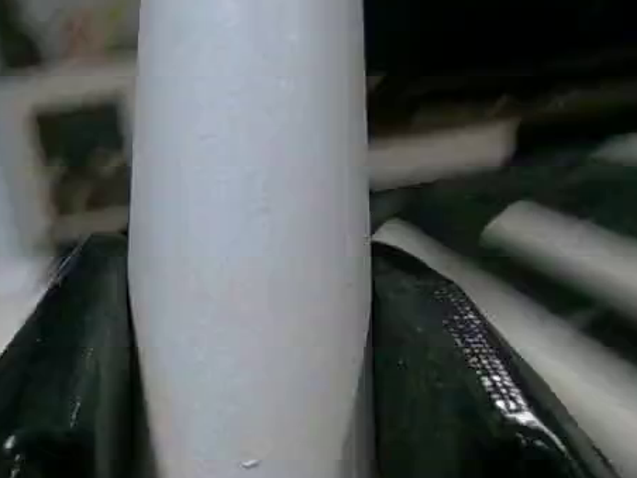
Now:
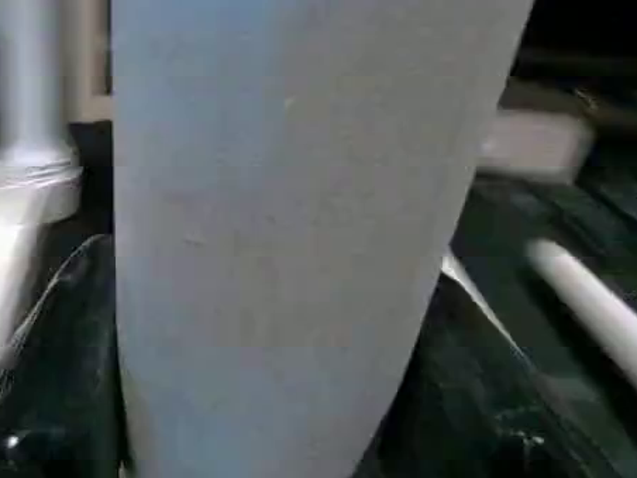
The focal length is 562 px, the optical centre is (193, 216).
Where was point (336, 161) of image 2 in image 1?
out of view
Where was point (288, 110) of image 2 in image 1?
out of view
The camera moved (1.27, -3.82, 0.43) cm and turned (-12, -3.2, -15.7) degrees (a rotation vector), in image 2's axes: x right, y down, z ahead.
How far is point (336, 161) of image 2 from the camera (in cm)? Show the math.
Same point in image 1: out of view, so can't triangulate
Depth: about 5.1 cm
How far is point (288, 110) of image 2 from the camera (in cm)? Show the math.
Same point in image 1: out of view, so can't triangulate
Depth: about 4.9 cm
